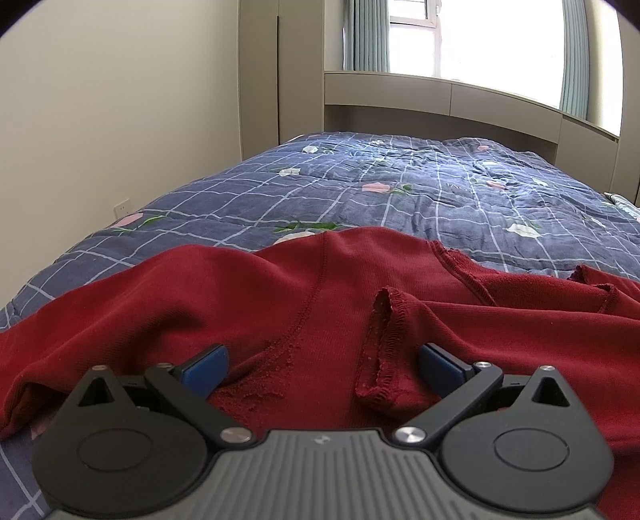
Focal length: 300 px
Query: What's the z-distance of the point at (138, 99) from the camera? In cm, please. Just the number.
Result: 90.1
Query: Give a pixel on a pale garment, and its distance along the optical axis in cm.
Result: Not in the image
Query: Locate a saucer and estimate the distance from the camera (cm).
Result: Not visible
